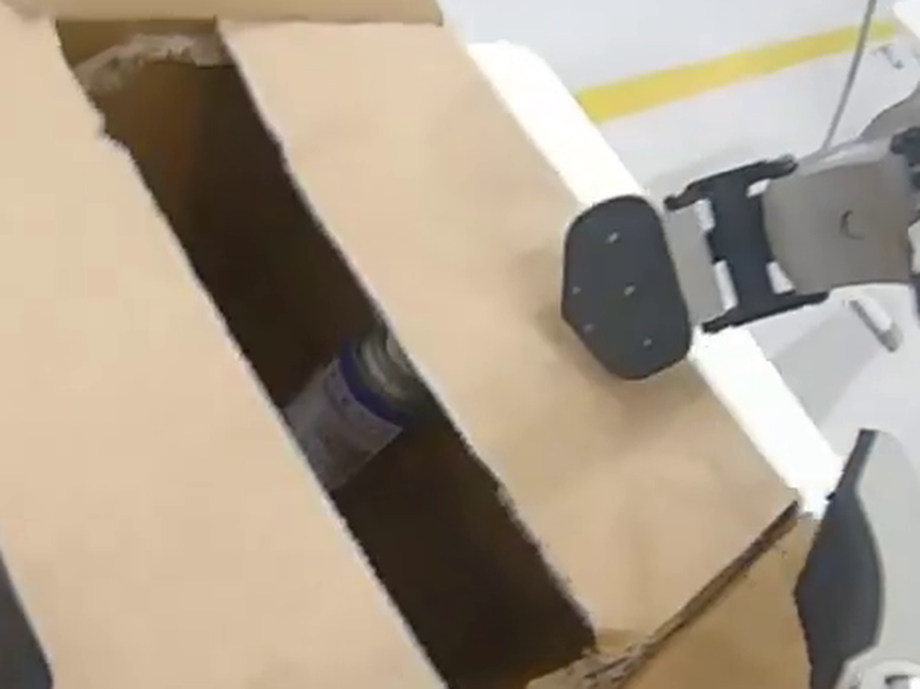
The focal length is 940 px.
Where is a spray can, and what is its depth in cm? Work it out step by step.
Location: (366, 395)
Edges: (320, 367), (388, 444)
Size in pixels = √((388 − 320)² + (444 − 367)²) = 103 px
Actual size ≈ 3.8 cm
Depth = focal length × actual size ÷ size in pixels = 940 × 3.8 ÷ 103 = 34.7 cm
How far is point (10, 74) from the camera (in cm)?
23.6
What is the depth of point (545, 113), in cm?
72.2
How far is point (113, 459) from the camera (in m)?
0.194
